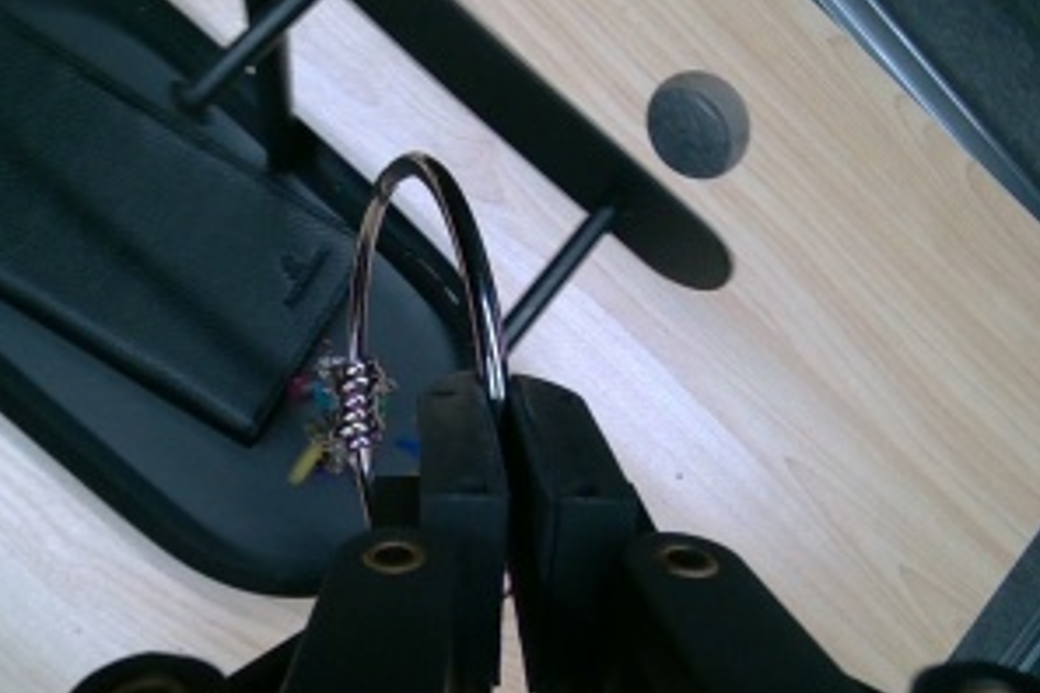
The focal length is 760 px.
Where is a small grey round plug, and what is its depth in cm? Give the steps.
Position in the image: (698, 120)
Edges: (698, 71), (698, 176)
Apparent size = 176 - 71 = 105 px
Real size ~ 4.8 cm
Distance = focal length * real size / apparent size = 760 * 4.8 / 105 = 34.7 cm
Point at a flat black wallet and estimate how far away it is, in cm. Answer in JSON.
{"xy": [68, 204], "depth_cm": 30.4}
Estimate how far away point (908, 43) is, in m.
1.162
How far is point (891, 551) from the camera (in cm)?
35.1
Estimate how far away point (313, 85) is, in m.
0.320
